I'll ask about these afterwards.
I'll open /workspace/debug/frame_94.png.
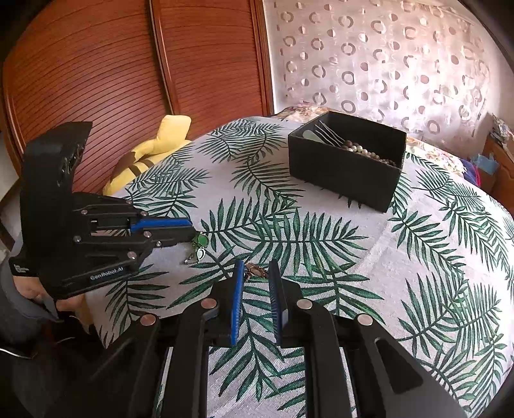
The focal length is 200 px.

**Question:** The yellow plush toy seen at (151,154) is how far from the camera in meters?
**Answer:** roughly 0.559 metres

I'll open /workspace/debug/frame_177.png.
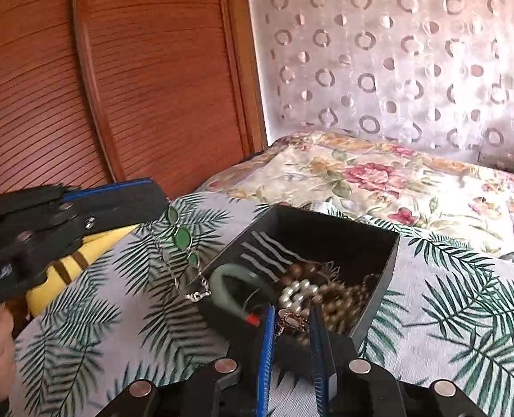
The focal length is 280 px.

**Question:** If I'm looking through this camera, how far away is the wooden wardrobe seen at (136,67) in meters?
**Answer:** roughly 0.828 metres

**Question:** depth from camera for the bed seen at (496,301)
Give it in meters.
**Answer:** roughly 0.176 metres

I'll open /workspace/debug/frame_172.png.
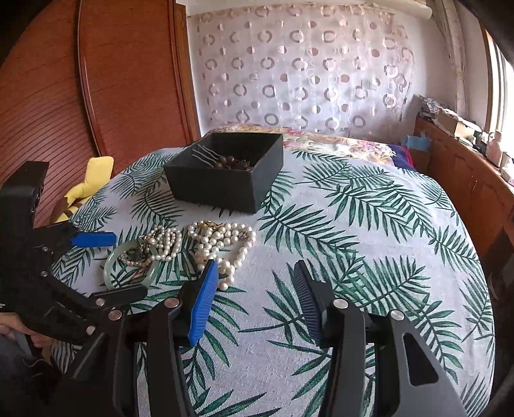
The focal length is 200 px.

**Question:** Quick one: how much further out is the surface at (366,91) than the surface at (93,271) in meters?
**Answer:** roughly 1.259 metres

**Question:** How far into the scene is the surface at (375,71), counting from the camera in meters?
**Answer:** roughly 1.246 metres

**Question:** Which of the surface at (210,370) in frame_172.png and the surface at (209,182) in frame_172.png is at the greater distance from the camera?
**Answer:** the surface at (209,182) in frame_172.png

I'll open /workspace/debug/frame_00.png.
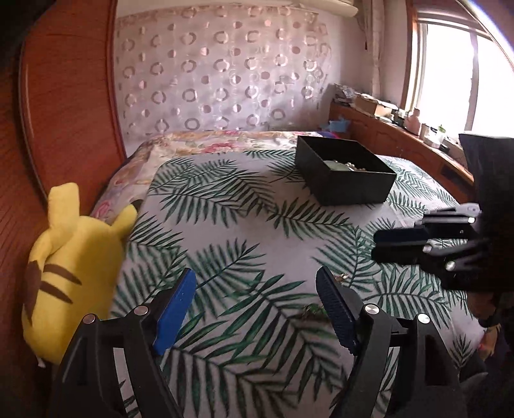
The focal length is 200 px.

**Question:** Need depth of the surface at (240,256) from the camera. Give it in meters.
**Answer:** roughly 0.195 metres

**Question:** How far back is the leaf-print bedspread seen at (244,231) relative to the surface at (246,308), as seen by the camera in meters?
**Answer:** roughly 0.067 metres

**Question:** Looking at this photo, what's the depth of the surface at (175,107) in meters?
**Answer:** roughly 1.673 metres

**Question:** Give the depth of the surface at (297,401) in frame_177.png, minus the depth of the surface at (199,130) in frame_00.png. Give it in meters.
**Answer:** -1.749 metres

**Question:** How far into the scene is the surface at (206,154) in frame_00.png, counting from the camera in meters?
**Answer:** roughly 0.374 metres

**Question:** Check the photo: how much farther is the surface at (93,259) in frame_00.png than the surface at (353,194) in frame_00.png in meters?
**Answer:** roughly 0.078 metres

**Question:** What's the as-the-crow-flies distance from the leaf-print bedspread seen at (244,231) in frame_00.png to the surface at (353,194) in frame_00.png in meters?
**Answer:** roughly 0.163 metres

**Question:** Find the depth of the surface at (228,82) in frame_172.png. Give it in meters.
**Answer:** roughly 1.811 metres

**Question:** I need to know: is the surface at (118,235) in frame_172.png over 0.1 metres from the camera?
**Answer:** yes

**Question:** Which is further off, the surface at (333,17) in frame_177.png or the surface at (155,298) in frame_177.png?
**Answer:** the surface at (333,17) in frame_177.png

